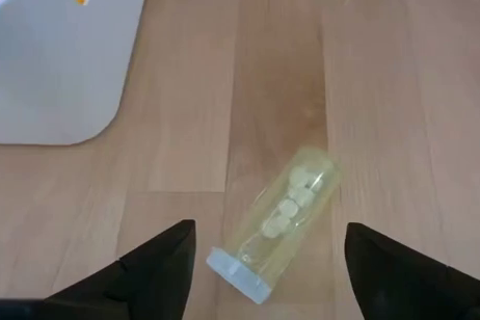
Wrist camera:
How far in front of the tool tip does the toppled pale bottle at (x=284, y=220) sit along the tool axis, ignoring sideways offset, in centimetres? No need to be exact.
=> 3 centimetres
